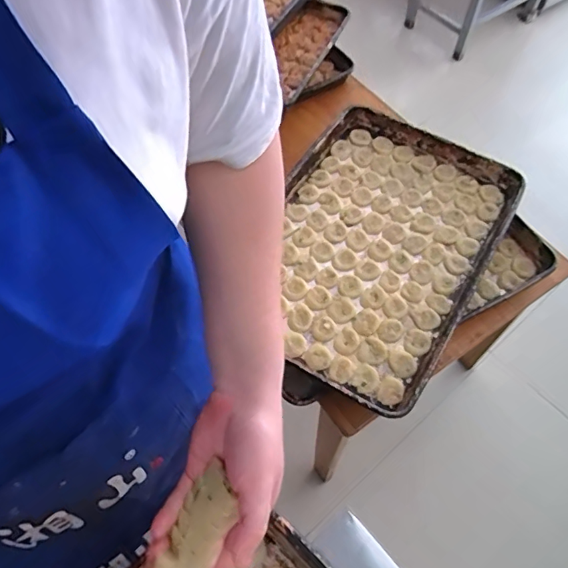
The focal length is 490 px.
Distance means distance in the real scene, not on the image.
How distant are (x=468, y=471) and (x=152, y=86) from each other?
61.60 inches

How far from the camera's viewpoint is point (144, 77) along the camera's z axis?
0.725ft

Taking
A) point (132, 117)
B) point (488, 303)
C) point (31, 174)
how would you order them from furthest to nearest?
1. point (488, 303)
2. point (132, 117)
3. point (31, 174)

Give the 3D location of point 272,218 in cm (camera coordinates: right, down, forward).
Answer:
(-0.8, -5.0, 38.9)

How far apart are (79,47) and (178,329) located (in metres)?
0.250

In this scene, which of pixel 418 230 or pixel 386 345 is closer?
pixel 386 345

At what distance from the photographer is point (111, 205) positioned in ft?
0.681

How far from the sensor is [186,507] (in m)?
0.361

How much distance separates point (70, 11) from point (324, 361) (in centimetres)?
67.3

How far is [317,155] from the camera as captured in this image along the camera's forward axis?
105.3 cm

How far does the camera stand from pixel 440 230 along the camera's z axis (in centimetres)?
97.2

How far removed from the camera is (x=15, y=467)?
0.319 meters

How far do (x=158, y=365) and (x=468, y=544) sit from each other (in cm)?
144.3

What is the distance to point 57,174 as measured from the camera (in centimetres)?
18.5

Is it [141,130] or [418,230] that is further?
[418,230]

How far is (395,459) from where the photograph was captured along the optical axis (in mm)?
1549

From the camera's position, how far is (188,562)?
341 millimetres

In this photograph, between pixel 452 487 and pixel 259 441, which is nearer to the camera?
pixel 259 441

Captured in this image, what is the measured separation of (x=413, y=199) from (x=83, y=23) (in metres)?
0.891

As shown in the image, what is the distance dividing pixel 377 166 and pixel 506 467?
102.6cm

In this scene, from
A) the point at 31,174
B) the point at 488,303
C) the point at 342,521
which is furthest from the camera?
the point at 488,303

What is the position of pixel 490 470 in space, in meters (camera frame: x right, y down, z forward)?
(0.640, 0.580, 1.464)

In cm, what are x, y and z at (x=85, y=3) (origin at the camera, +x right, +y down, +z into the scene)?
(-7.2, -10.1, 18.7)
